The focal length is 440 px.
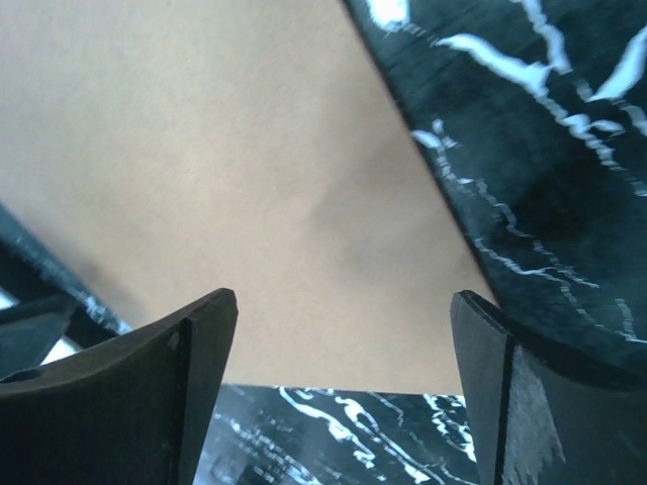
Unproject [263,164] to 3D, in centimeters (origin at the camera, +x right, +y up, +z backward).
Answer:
(-2.3, 3.1, -17.6)

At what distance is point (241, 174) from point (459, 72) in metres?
0.100

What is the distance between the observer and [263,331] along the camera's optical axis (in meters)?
0.265

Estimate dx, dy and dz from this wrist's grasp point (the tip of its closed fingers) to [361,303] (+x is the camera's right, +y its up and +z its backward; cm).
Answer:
(1.2, -0.9, -5.4)

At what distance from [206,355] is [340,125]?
8.3cm

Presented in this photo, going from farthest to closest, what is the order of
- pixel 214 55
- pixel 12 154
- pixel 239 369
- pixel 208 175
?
pixel 239 369
pixel 12 154
pixel 208 175
pixel 214 55

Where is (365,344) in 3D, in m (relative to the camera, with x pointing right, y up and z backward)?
(0.022, -0.052, -0.223)

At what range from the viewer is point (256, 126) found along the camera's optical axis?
0.542 ft

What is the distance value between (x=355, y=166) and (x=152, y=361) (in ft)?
0.304

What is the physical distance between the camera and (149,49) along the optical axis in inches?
6.52

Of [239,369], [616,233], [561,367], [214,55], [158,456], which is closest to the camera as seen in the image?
[561,367]

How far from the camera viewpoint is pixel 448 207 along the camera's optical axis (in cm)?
14.7

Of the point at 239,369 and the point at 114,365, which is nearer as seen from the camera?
the point at 114,365

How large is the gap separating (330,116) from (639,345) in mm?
135

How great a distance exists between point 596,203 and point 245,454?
44.7cm

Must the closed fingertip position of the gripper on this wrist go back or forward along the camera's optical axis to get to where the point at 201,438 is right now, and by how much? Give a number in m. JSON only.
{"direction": "back", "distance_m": 0.027}

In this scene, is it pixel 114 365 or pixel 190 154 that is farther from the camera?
pixel 190 154

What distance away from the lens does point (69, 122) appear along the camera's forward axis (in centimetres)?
22.0

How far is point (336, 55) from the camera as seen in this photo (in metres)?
0.132

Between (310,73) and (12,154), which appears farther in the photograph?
(12,154)

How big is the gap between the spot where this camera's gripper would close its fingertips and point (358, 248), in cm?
3.7

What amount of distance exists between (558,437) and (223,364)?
0.100 meters

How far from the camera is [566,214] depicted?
5.06 inches

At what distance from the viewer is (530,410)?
0.078 metres

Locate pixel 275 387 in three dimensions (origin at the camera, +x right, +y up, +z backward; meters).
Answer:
(-0.034, -0.103, -0.315)

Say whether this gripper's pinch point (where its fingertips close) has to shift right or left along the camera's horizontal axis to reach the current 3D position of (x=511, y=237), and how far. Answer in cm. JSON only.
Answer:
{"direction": "right", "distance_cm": 5.8}

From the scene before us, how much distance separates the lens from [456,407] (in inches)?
8.84
